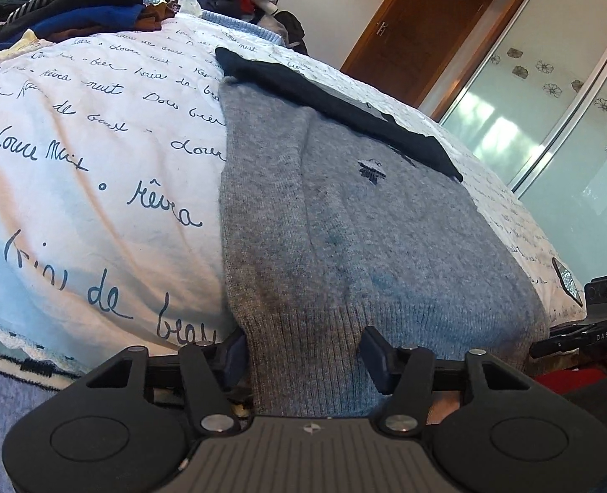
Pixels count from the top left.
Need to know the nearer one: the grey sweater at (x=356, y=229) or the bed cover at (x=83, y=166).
the bed cover

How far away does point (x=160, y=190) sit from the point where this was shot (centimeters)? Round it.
15 cm

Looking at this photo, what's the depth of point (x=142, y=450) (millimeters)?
46 mm

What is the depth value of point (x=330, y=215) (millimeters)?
207 mm

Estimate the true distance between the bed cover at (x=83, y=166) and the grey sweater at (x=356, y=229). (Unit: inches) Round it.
7 in

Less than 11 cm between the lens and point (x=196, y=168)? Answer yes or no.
no

